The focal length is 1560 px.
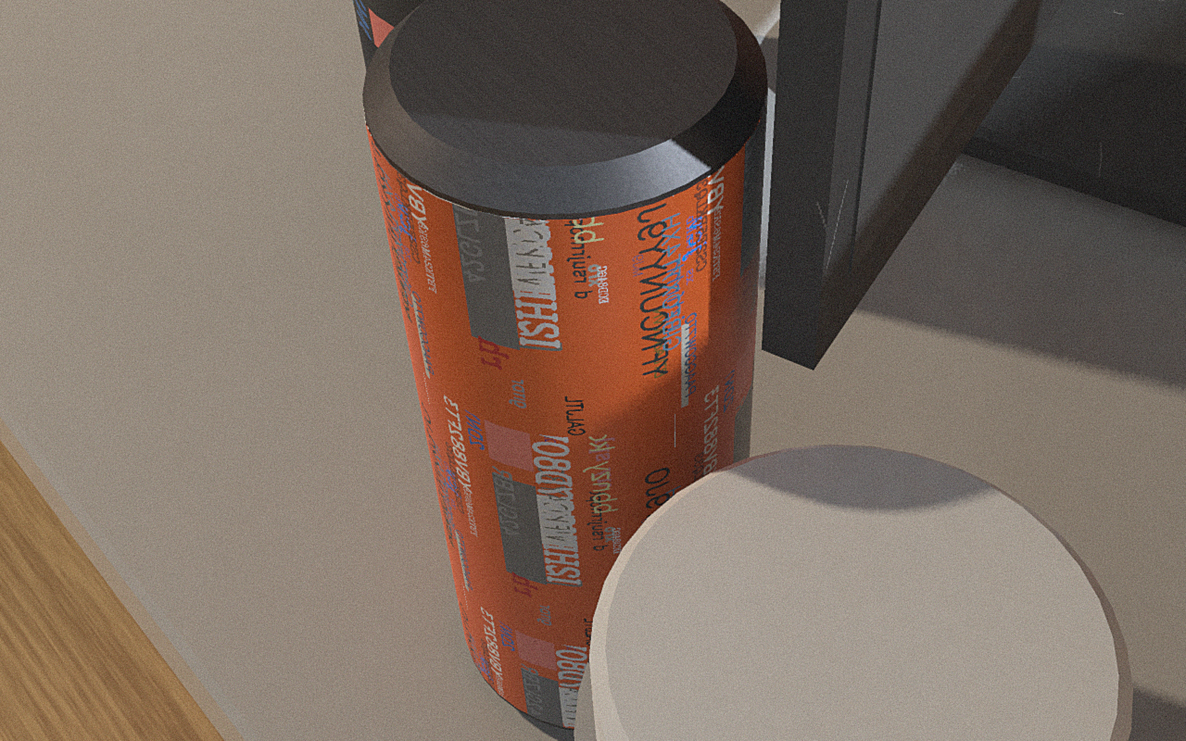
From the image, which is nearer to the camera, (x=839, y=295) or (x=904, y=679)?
(x=904, y=679)

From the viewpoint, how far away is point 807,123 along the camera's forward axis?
18.4 cm

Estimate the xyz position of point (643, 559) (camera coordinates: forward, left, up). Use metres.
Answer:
(0.192, -0.006, -0.023)

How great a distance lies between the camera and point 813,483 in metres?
0.199

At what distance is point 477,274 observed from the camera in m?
0.198

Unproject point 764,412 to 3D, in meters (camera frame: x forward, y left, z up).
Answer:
(0.334, -0.037, -0.009)

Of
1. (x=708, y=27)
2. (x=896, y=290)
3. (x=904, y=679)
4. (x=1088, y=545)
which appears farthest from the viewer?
(x=896, y=290)

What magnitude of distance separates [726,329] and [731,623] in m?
0.047

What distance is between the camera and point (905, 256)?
1.194ft

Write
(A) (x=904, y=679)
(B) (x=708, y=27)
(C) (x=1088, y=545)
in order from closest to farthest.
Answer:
(A) (x=904, y=679) < (B) (x=708, y=27) < (C) (x=1088, y=545)

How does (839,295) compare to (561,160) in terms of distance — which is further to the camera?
(839,295)

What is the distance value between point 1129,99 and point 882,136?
0.210m

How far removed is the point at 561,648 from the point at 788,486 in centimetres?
7.5

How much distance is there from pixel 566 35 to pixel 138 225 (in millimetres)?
209

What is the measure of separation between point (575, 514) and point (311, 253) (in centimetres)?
16.4

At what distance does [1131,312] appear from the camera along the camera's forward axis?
34.9cm

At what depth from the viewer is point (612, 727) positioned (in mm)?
178

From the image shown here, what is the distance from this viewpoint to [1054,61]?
0.394 metres

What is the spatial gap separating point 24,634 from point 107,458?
1.126 m

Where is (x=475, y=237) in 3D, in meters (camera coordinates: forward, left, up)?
(0.193, 0.014, 0.016)

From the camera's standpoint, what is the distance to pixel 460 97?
7.71 inches

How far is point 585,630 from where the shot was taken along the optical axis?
10.04 inches
